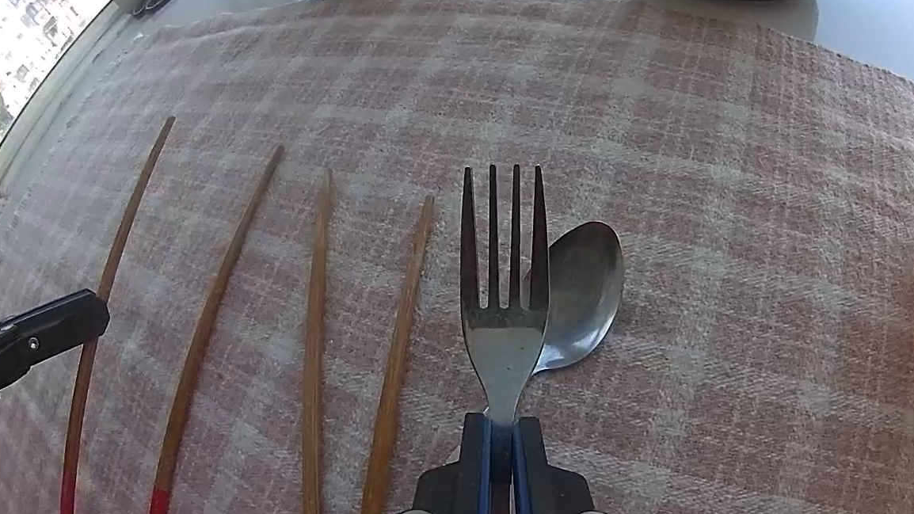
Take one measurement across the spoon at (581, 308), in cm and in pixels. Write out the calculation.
Real span: about 4.7 cm
Opposite edges: (574, 363), (592, 222)
Apparent span = sqrt((592 - 574)^2 + (363 - 222)^2) = 142 px
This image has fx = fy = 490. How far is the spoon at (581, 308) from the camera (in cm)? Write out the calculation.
Distance = focal length * real span / apparent span = 490 * 4.7 / 142 = 16.2 cm
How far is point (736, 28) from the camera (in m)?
0.200
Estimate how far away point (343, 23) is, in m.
0.262
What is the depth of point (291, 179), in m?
0.216
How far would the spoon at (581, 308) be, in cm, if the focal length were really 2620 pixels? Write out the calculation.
Distance = focal length * real span / apparent span = 2620 * 4.7 / 142 = 86.7 cm
